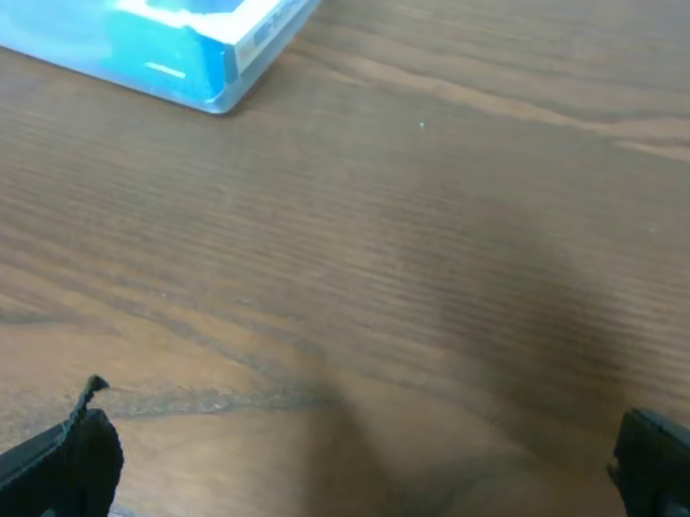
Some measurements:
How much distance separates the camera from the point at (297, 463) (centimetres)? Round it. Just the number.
18
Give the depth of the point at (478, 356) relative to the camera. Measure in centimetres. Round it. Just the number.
21
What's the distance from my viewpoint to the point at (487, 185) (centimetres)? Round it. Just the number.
26
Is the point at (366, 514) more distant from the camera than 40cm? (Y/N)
N.
